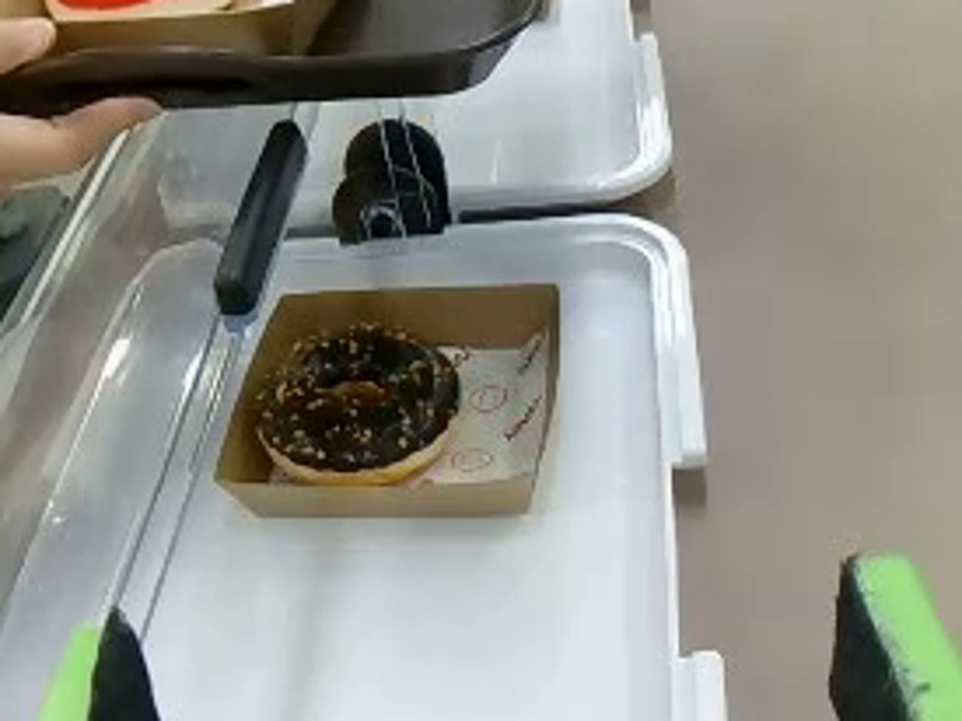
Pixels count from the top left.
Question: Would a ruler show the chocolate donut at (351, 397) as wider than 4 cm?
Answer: Yes

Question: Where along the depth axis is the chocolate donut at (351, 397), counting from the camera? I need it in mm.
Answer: Around 566 mm

